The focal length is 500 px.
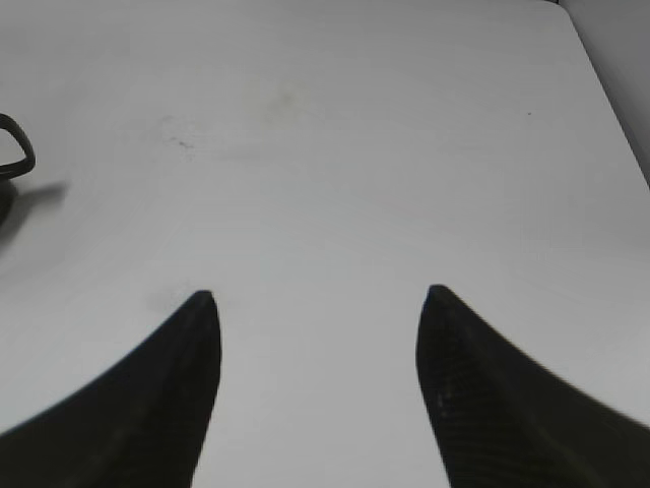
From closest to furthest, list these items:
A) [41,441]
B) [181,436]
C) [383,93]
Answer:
1. [41,441]
2. [181,436]
3. [383,93]

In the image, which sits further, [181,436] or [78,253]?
[78,253]

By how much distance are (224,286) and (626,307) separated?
0.284m

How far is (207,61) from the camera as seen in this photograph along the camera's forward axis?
51.9 cm

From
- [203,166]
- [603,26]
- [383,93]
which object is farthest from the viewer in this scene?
[603,26]

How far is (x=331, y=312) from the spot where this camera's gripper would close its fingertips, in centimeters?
22.8

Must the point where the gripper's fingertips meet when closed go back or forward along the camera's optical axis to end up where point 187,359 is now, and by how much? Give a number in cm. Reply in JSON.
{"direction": "back", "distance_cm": 2.9}

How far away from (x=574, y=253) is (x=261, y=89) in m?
0.316

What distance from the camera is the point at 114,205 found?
39.9cm

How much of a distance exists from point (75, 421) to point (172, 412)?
19mm

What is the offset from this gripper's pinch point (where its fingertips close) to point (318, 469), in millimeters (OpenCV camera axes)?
(-4, 114, 166)

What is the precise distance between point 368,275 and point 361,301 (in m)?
0.023

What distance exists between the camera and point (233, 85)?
1.627 ft

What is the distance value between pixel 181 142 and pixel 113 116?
76 mm

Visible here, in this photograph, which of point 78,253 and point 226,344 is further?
point 78,253

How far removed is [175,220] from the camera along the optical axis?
15.43 inches

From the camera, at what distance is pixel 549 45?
21.61 inches

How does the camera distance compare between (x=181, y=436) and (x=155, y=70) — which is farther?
(x=155, y=70)

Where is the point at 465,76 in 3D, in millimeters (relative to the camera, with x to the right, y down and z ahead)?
(141, -152, 511)

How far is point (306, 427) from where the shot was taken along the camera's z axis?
30.1 centimetres

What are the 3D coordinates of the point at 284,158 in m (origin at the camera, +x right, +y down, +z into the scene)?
(-0.037, -0.059, 0.436)

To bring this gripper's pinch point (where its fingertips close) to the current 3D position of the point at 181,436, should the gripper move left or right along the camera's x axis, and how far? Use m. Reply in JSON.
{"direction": "left", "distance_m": 0.025}

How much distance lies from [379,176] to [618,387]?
0.228 metres

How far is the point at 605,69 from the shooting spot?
0.536m

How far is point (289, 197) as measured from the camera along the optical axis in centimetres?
40.9

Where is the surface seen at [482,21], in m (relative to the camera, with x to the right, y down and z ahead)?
(0.179, -0.233, 0.576)

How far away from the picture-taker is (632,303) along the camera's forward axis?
1.171 feet
